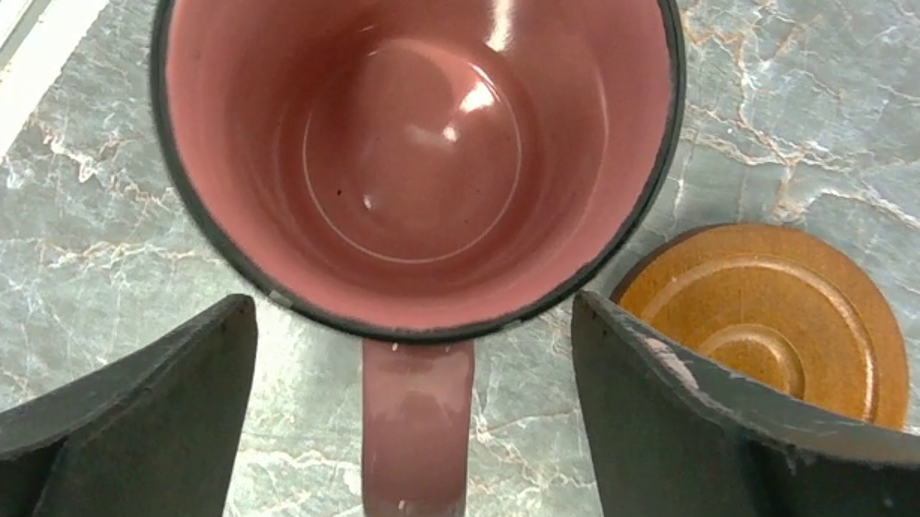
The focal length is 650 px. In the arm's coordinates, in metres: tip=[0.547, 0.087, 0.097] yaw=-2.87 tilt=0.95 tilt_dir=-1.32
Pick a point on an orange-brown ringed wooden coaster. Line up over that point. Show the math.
Orange-brown ringed wooden coaster: pixel (751, 292)
Going straight down, the gripper lands at: (410, 309)
Error right in the image ≈ 0.118 m
Error up in the image ≈ 0.001 m
Image right, in the arm's axes = (cos(yaw), sin(yaw)) = (cos(-2.87), sin(-2.87)) = (-0.963, -0.268)
Image up, in the arm's axes = (-sin(yaw), cos(yaw)) = (0.268, -0.963)
Move = error right × image right + error up × image up = 0.118 × (-0.963, -0.268) + 0.001 × (0.268, -0.963) = (-0.113, -0.033) m
New position = tip + move = (0.547, 0.087) + (-0.113, -0.033) = (0.434, 0.054) m
Distance to move = √((-0.113)² + (-0.033)²) = 0.118 m
Already lined up (within 0.02 m)? 0.118 ≥ 0.02, so no
